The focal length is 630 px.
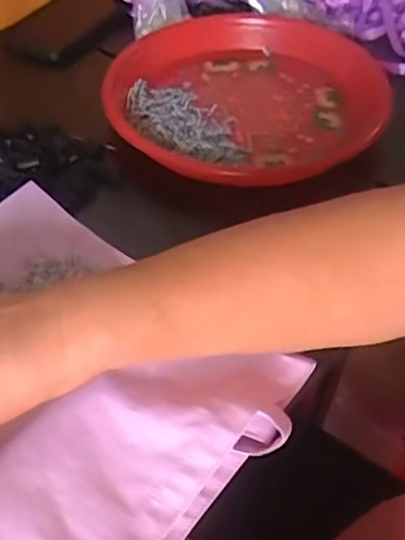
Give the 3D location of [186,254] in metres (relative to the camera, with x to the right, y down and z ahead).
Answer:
(-0.008, -0.007, 0.318)

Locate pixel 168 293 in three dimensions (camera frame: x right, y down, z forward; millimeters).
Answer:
(-16, 12, 302)

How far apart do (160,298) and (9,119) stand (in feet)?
1.403

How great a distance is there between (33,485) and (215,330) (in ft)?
0.388

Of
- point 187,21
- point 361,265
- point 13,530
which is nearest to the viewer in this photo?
point 13,530

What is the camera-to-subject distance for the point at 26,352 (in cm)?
28.5

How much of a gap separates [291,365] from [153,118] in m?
0.275

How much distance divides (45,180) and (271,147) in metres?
0.190

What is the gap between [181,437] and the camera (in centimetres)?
32.3

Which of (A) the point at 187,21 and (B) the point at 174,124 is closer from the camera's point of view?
(B) the point at 174,124

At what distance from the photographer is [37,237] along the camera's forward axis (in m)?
0.439

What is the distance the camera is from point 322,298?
324 millimetres

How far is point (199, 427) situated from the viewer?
325mm

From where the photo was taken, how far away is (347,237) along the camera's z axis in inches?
12.73

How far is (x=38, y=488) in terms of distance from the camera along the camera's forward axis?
300mm

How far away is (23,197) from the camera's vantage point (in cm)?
44.4

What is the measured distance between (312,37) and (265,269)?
38.8cm

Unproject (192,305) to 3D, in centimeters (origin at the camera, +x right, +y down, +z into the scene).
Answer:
(-0.5, 1.7, 30.3)

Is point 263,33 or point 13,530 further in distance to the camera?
point 263,33

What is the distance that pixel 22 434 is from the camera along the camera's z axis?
1.063 feet

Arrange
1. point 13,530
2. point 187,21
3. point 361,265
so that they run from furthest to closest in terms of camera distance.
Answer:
point 187,21 > point 361,265 > point 13,530

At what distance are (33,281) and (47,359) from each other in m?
0.137
